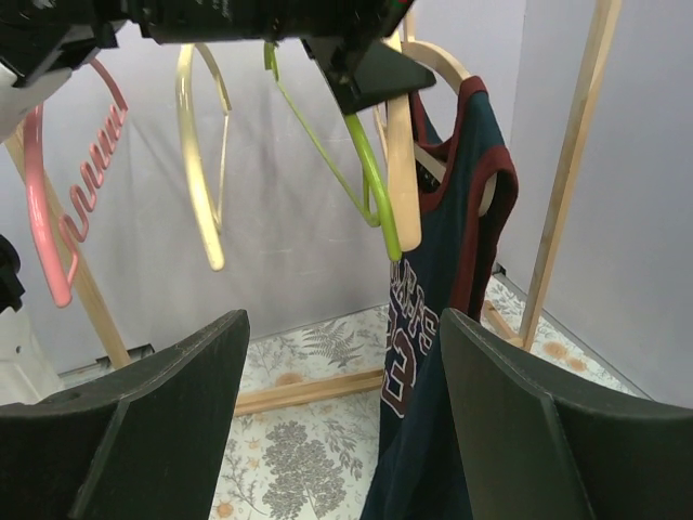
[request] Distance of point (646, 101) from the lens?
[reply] 0.551 meters
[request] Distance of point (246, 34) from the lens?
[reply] 0.228 meters
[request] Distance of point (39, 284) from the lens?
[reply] 0.677 meters
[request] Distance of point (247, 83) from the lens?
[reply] 0.628 meters
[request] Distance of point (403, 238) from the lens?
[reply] 0.311 meters
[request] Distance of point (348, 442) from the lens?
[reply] 0.600 meters
